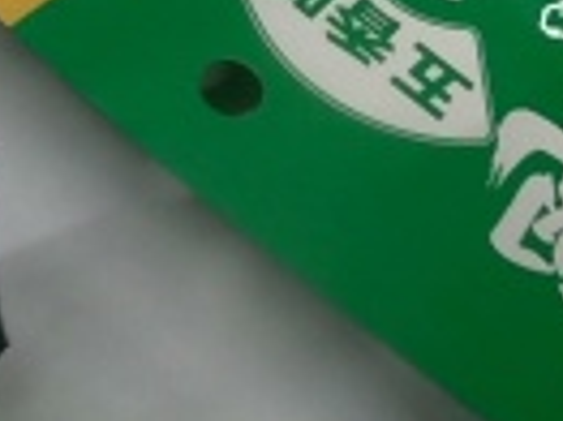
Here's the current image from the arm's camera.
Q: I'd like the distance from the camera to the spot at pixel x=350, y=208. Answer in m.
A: about 0.12 m
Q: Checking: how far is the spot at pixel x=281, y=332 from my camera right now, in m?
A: about 0.12 m
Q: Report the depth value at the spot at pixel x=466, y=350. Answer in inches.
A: about 5 in
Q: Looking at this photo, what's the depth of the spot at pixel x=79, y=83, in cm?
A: about 12 cm
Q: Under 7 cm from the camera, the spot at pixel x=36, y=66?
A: no
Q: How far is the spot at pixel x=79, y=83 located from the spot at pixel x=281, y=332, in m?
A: about 0.04 m
